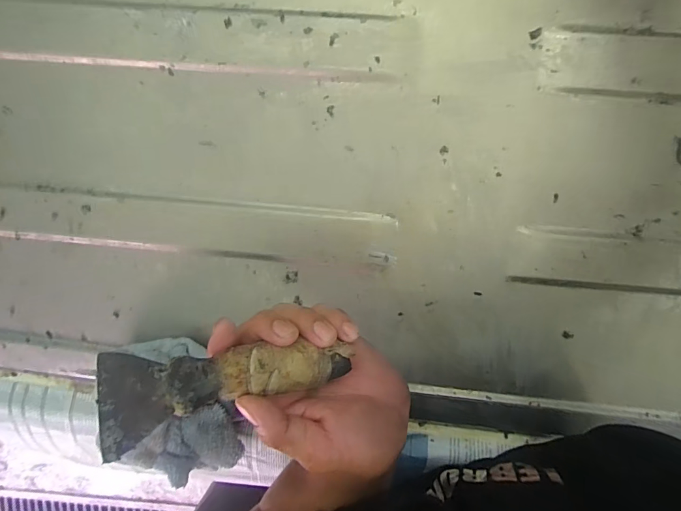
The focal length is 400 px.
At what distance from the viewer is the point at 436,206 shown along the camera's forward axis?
0.342 meters

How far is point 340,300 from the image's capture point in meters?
0.365

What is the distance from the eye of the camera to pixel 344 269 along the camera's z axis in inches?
14.04

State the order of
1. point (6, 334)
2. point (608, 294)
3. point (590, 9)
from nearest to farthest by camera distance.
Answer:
point (590, 9) → point (608, 294) → point (6, 334)

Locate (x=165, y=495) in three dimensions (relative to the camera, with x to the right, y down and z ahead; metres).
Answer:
(-0.978, 1.339, 2.255)

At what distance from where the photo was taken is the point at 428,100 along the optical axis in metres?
0.323

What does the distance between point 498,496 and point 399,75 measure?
432mm

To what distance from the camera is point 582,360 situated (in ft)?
1.218

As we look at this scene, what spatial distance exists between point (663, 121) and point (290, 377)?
34.4cm

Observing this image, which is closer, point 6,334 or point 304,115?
point 304,115

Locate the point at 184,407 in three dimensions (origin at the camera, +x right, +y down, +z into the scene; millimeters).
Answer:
(-81, 79, 210)

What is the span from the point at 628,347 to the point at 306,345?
307 millimetres

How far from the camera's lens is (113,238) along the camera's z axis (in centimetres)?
36.9

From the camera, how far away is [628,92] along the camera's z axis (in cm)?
31.2

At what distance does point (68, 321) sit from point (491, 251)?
16.09 inches

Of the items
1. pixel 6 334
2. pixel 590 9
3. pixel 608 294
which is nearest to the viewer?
pixel 590 9

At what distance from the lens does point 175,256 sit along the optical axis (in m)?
0.373

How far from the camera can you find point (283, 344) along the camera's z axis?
23.9 centimetres

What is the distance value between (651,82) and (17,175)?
548mm

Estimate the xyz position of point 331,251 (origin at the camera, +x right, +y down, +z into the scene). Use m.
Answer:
(-0.008, -0.004, 0.352)

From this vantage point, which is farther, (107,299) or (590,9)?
(107,299)

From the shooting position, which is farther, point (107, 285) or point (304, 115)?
point (107, 285)

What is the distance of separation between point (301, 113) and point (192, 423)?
0.279m
